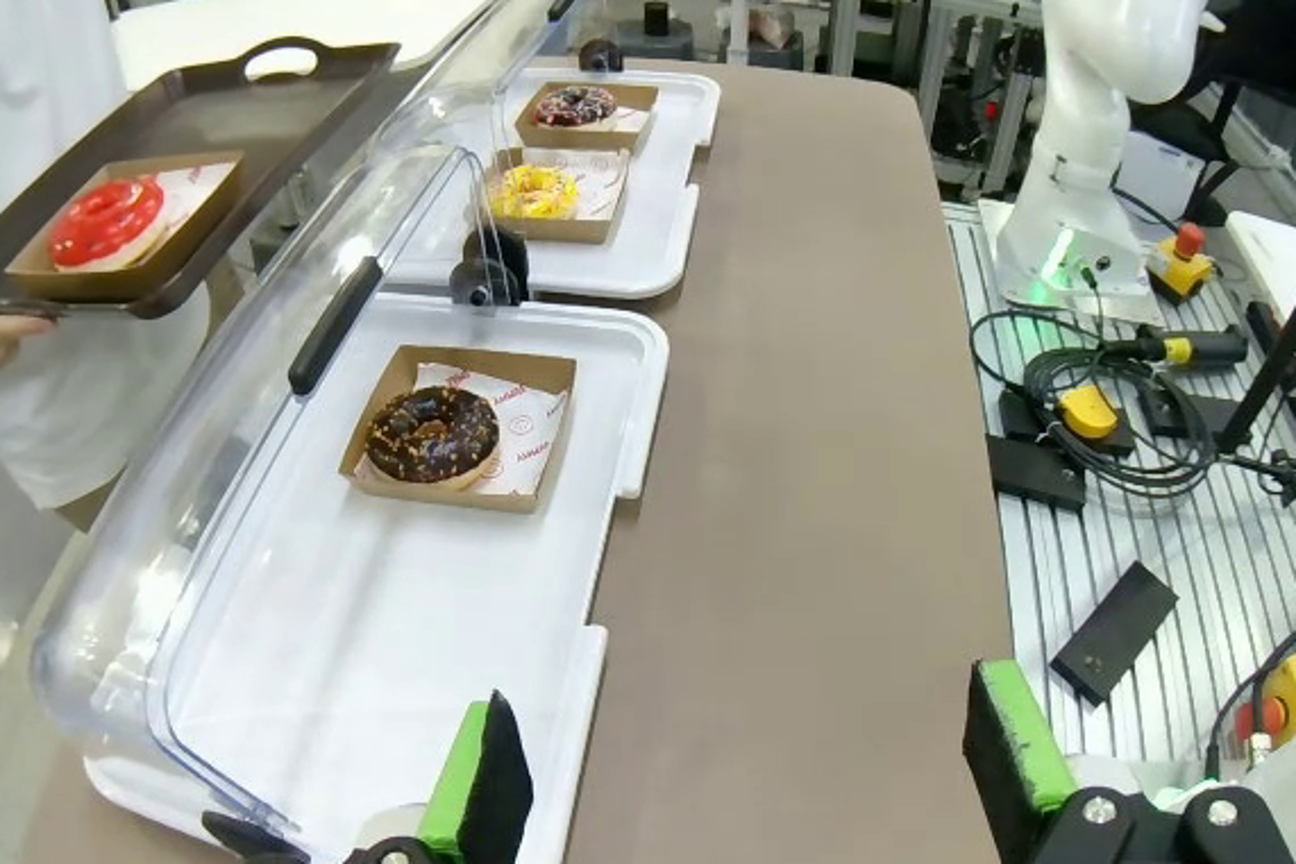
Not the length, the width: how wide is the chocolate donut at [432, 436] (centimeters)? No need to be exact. 9 centimeters
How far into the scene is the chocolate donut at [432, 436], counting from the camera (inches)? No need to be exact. 22 inches
